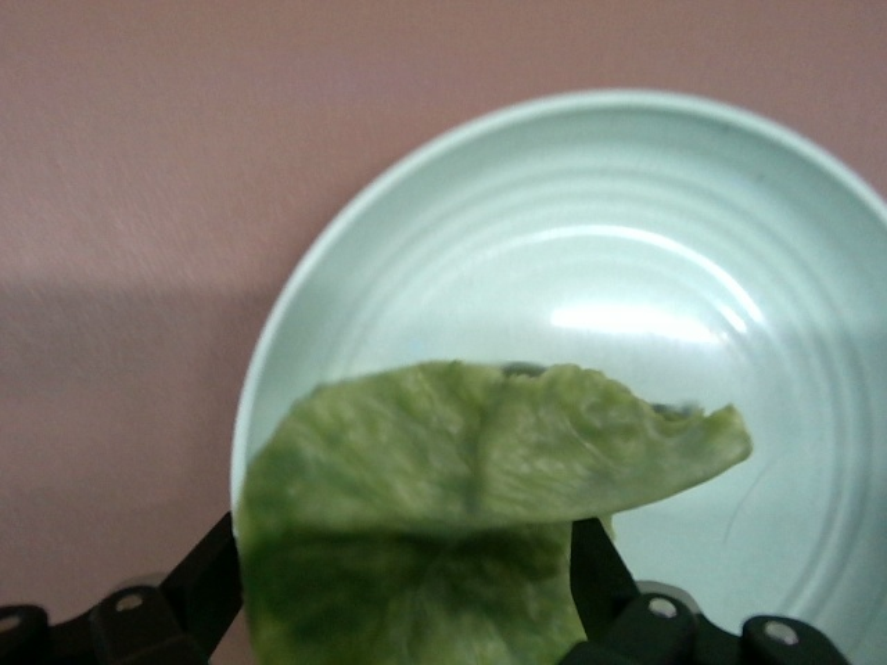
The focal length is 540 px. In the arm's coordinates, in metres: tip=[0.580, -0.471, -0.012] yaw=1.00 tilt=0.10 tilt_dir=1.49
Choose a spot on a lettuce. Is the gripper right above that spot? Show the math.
Lettuce: at (456, 525)
Spot straight below the gripper: (414, 541)
Error right in the image ≈ 0.012 m
Error up in the image ≈ 0.009 m
Image right, in the arm's axes = (cos(yaw), sin(yaw)) = (cos(1.00), sin(1.00)) = (0.540, 0.841)
Image up, in the arm's axes = (-sin(yaw), cos(yaw)) = (-0.841, 0.540)
Move = error right × image right + error up × image up = 0.012 × (0.540, 0.841) + 0.009 × (-0.841, 0.540) = (-0.001, 0.015) m
New position = tip + move = (0.580, -0.471) + (-0.001, 0.015) = (0.579, -0.456) m
Distance to move = √((-0.001)² + 0.015²) = 0.015 m
Lined up (within 0.02 m)? 0.015 < 0.02, so yes
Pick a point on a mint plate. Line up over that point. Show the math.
Mint plate: at (665, 236)
Spot straight below the gripper: (414, 541)
Error right in the image ≈ 0.078 m
Error up in the image ≈ 0.092 m
Image right, in the arm's axes = (cos(yaw), sin(yaw)) = (cos(1.00), sin(1.00)) = (0.540, 0.841)
Image up, in the arm's axes = (-sin(yaw), cos(yaw)) = (-0.841, 0.540)
Move = error right × image right + error up × image up = 0.078 × (0.540, 0.841) + 0.092 × (-0.841, 0.540) = (-0.035, 0.115) m
New position = tip + move = (0.580, -0.471) + (-0.035, 0.115) = (0.545, -0.356) m
Distance to move = √((-0.035)² + 0.115²) = 0.120 m
Lined up before the move (within 0.02 m)? 0.120 ≥ 0.02, so no
